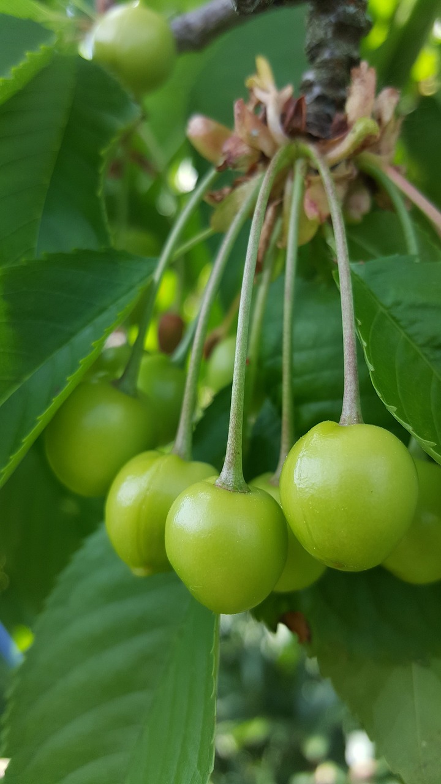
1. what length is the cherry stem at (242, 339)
around 1.6in
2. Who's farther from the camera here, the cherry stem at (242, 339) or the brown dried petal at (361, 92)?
The more distant is the brown dried petal.
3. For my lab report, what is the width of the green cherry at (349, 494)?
Best guess: 0.6in.
